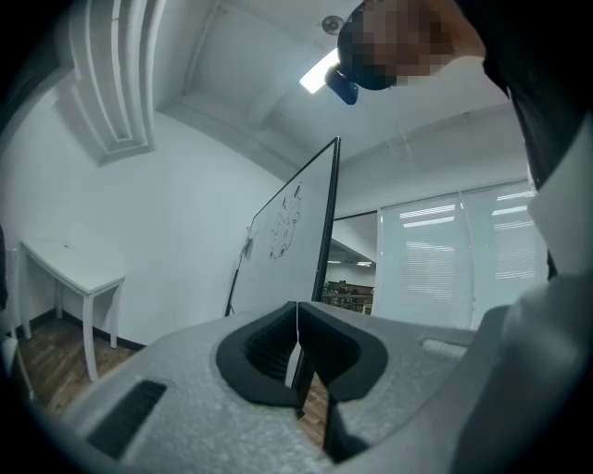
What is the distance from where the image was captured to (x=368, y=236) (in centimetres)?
241.9

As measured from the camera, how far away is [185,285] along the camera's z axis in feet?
3.745

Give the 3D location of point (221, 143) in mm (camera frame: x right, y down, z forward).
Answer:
(-974, -1186, 1504)

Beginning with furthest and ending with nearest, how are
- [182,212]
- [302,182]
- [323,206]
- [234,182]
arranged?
[234,182]
[182,212]
[302,182]
[323,206]

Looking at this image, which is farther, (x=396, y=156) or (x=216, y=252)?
(x=396, y=156)

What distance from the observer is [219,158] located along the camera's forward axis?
1.477 m

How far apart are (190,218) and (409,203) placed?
2.715 meters

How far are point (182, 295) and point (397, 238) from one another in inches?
102.41

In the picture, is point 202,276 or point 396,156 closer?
point 202,276

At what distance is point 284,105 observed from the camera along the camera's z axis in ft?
5.537

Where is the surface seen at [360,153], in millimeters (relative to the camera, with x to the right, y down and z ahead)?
(1204, -1542, 2282)

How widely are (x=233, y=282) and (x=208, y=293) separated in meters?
0.290

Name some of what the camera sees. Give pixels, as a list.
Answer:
- board [297,214]

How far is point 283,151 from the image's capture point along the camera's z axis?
222.5cm

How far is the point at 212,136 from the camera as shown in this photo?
1470 mm

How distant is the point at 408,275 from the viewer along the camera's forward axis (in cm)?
138.5

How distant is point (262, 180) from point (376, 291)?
6.951 feet

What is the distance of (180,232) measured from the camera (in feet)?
3.830
